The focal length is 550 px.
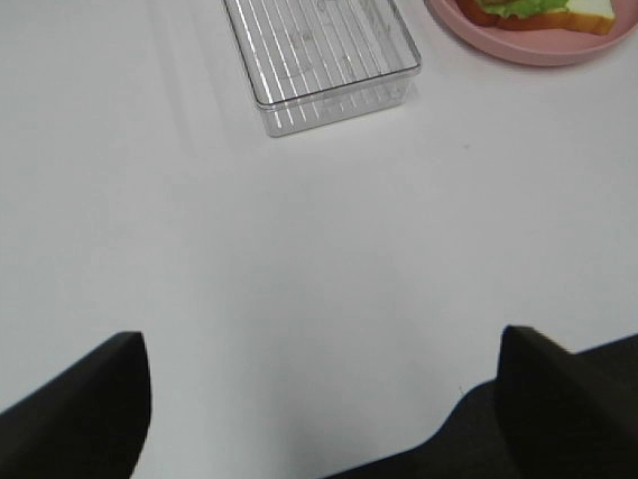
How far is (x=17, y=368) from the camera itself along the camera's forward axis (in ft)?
1.227

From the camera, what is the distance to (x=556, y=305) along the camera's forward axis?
1.294ft

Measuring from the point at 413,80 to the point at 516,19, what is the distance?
0.102 metres

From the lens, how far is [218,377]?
372 mm

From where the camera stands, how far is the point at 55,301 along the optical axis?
15.47 inches

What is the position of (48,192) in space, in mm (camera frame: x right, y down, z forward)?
(-207, -36, 427)

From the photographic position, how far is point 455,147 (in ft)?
1.466

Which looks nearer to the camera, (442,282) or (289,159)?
(442,282)

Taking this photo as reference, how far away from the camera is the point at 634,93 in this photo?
0.469 meters

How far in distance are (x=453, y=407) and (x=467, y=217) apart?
5.54 inches

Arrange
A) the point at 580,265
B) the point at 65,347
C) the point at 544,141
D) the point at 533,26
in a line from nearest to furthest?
the point at 65,347
the point at 580,265
the point at 544,141
the point at 533,26

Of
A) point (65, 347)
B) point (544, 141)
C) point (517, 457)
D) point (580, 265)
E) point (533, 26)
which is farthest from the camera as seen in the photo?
point (533, 26)

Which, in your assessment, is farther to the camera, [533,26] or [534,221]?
[533,26]

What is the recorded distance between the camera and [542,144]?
44.8 cm

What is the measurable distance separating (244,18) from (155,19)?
8.0cm

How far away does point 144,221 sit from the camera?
0.418 meters

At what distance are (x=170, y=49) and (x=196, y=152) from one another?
0.356 ft

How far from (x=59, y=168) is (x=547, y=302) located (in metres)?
0.380

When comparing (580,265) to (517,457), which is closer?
(517,457)

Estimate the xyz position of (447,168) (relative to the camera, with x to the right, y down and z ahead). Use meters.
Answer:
(0.103, -0.056, 0.439)

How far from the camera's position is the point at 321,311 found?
391 mm

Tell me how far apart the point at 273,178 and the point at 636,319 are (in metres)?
0.281

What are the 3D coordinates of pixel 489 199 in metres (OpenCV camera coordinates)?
(0.132, -0.031, 0.428)
